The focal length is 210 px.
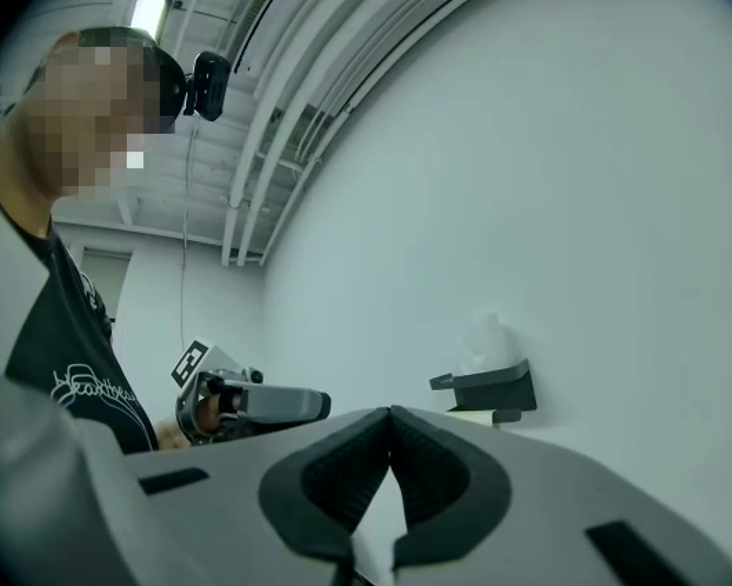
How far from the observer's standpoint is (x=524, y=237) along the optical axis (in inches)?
12.97

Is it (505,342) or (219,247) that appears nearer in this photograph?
(505,342)

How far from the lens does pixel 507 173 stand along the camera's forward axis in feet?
1.197

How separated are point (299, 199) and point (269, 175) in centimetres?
36.0

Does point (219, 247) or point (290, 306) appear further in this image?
point (219, 247)

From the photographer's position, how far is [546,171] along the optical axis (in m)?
0.295

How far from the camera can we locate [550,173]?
0.947ft

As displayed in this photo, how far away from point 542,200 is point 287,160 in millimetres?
1571

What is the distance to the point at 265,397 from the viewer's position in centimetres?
15.5

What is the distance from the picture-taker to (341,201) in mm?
1012

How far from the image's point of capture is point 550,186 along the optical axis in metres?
0.289

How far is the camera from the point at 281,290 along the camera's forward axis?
167.5 cm

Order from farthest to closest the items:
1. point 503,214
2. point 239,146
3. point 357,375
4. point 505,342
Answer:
point 239,146
point 357,375
point 503,214
point 505,342

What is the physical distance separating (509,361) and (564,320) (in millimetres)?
124

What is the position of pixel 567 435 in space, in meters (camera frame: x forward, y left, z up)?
(0.207, -0.332, -0.237)

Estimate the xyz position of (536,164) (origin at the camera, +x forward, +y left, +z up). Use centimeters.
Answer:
(31.2, -34.3, 27.5)

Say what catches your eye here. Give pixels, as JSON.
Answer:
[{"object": "holder", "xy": [488, 386]}]

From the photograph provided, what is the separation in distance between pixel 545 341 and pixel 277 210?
241.2 cm
